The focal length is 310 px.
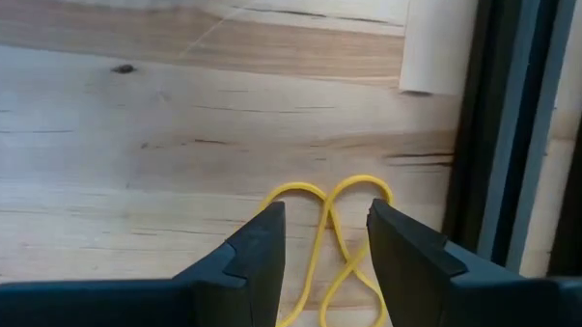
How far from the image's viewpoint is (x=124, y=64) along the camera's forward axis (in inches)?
4.12

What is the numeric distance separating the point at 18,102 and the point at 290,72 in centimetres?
8.9

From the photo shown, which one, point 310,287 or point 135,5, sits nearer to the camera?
point 135,5

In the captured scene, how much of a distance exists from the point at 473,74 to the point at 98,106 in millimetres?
134

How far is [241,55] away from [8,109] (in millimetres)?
78

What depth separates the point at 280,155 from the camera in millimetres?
115

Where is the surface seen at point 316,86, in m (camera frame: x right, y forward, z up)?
(0.009, 0.112, 0.028)

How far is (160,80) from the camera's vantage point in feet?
0.35

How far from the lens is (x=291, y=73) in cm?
11.0

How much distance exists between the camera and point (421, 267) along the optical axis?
6.6 centimetres

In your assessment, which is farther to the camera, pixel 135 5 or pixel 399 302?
pixel 135 5

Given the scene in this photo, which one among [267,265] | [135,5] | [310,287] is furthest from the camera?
[310,287]

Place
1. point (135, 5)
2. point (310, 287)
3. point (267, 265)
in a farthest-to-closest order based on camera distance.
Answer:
1. point (310, 287)
2. point (135, 5)
3. point (267, 265)

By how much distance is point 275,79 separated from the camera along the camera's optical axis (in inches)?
4.34

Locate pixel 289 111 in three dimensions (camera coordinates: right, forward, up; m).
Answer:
(-0.001, 0.113, 0.019)

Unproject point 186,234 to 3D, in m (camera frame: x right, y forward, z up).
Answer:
(-0.038, 0.117, -0.026)

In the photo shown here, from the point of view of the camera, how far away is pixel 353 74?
11.2 centimetres

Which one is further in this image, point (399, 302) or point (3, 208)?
point (3, 208)

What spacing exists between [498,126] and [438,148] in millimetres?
22

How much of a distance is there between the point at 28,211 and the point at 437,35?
0.16 meters

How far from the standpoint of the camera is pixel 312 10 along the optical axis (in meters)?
0.11

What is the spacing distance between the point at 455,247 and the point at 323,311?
0.241 ft

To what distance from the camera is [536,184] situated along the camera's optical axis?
0.356 ft
